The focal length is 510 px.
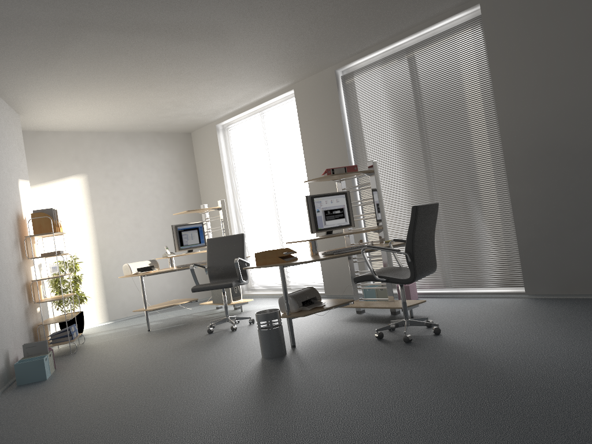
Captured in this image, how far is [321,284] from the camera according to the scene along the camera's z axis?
738 centimetres

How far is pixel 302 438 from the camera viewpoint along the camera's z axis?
2.49 metres

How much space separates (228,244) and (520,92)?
353 centimetres

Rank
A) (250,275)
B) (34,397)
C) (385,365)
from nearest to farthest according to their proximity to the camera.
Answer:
1. (385,365)
2. (34,397)
3. (250,275)

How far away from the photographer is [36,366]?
4.61 meters

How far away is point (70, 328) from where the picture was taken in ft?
19.3

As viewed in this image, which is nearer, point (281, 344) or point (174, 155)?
point (281, 344)

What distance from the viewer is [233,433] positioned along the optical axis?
269 cm

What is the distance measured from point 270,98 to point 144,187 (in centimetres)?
267

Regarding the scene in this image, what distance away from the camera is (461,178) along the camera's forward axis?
5.48m

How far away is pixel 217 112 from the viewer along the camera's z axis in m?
8.04

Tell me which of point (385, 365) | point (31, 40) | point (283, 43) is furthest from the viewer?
point (283, 43)

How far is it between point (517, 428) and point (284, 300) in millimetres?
2439

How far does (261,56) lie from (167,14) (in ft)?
5.18

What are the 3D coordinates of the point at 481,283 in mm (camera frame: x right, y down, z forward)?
(1967, 652, 5427)

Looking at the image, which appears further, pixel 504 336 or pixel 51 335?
pixel 51 335

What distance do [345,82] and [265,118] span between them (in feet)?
5.54

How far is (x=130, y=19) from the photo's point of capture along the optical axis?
4380 millimetres

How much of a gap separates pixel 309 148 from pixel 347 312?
245 centimetres

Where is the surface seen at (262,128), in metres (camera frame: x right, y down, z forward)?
(-0.53, -1.45, 7.98)

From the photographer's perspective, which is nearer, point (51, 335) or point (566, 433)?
point (566, 433)

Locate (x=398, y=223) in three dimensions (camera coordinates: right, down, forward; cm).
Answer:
(122, 2, 615)

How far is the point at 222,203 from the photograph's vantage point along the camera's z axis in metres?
7.26
